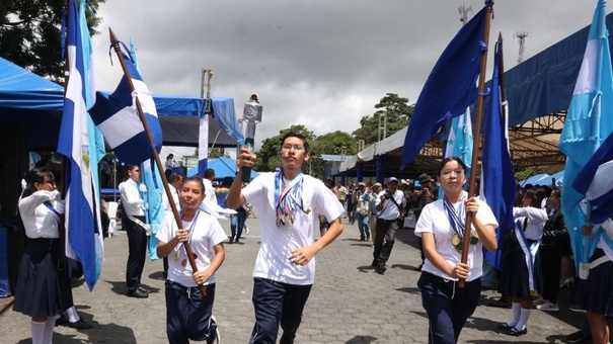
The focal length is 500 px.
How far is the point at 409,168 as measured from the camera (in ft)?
99.1

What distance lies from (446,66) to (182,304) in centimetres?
296

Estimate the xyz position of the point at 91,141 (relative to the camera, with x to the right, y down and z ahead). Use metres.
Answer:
(-2.06, -0.30, 4.80)

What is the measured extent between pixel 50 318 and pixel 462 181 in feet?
12.0

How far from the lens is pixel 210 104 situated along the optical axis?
30.2ft

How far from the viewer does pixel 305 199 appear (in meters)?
3.71

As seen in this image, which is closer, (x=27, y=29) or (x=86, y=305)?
(x=86, y=305)

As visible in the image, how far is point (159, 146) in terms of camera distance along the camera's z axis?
16.1ft

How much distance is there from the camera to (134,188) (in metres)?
7.10

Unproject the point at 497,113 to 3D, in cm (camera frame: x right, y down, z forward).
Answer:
(176, -53, 458)

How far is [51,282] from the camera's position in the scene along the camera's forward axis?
4.30m

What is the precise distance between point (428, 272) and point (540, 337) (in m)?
2.92

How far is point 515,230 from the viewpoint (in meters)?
6.11

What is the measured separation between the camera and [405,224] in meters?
17.0

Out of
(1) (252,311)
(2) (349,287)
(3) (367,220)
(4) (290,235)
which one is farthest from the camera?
(3) (367,220)

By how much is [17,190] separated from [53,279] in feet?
12.1

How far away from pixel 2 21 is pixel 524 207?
48.4 ft

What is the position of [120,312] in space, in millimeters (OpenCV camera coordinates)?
(-2256, 1698, 6047)

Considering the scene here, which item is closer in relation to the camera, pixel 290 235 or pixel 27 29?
pixel 290 235

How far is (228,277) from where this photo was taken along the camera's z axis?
8.36 meters

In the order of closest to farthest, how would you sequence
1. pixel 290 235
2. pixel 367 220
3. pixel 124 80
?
pixel 290 235 → pixel 124 80 → pixel 367 220

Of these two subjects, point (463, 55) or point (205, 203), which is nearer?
point (463, 55)

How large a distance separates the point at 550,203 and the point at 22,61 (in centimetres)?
1505
